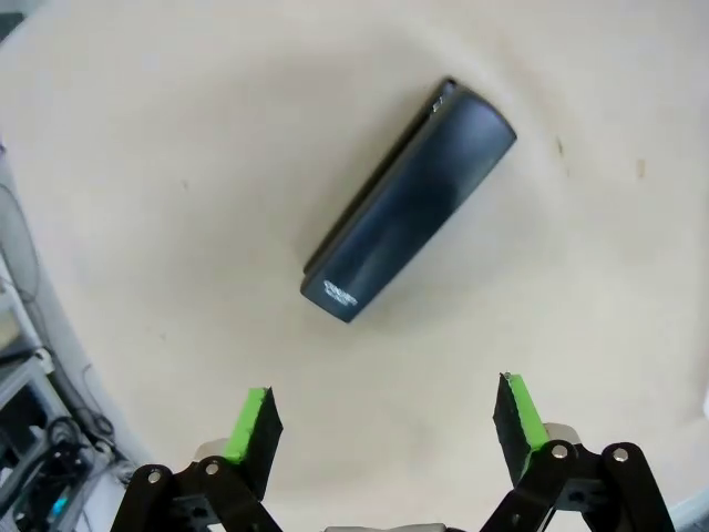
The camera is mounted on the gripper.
Operator: Depth of the surface at (593,379) from the viewer in centimetres? Round it. Spell it out.
Robot: twenty-four centimetres
Operator: In three-dimensional space, how far apart are the surface at (243,211) and the surface at (593,379) in centimetres? Round it. Spell it out.
Robot: twenty-five centimetres
Operator: How far away from the viewer does the surface at (140,145) sit in centimetres? Round it. Spell it out.
Robot: eighteen centimetres
